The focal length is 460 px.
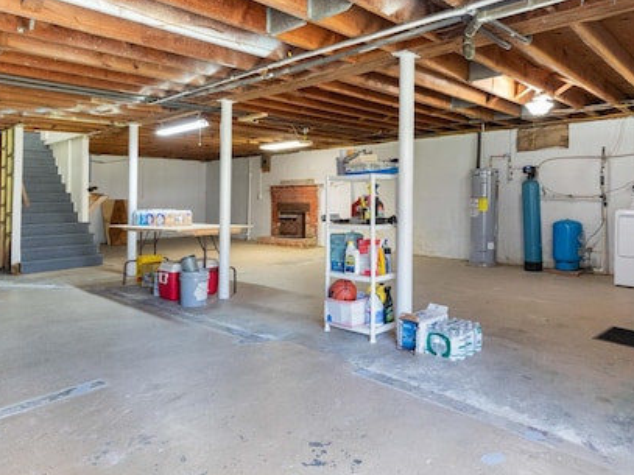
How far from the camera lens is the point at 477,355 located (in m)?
3.31

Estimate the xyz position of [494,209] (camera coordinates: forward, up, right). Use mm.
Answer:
(7558, 480, 3064)

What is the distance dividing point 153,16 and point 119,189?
1076 cm

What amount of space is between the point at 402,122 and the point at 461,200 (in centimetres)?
503

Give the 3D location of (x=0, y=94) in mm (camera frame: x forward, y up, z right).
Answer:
(5646, 1643, -3512)

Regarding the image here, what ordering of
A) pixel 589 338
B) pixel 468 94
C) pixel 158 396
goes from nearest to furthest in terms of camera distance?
pixel 158 396
pixel 589 338
pixel 468 94

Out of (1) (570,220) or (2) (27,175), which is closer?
(1) (570,220)

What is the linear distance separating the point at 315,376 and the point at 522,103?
15.3 ft

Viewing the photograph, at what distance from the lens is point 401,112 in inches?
146

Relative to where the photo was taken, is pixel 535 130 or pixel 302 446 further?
pixel 535 130

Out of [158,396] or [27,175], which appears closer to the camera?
[158,396]

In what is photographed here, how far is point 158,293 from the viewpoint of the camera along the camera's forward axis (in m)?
5.76

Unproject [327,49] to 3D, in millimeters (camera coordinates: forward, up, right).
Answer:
(3544, 1487, 95)

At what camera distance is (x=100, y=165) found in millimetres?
12929

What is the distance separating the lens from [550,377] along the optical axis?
9.38ft

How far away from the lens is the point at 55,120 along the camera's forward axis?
7676 mm

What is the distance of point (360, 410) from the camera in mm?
2572

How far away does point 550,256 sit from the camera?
709cm

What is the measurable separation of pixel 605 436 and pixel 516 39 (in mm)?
2624

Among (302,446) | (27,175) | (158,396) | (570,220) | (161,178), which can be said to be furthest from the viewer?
(161,178)

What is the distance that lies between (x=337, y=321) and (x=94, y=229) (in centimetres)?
963

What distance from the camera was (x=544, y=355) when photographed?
10.6 ft

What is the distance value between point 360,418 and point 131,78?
167 inches
